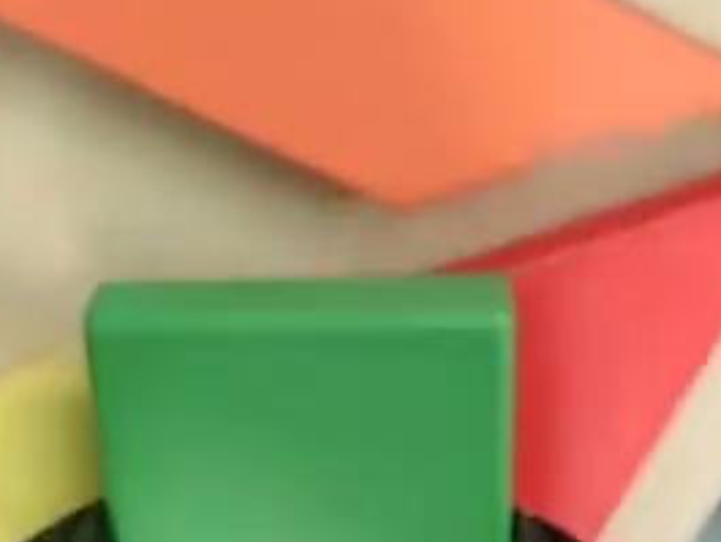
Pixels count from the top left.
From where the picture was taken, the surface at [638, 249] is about 11.6 cm away.
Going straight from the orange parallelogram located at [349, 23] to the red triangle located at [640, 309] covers 3.8 cm.
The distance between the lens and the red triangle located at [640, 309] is 11.8 cm.
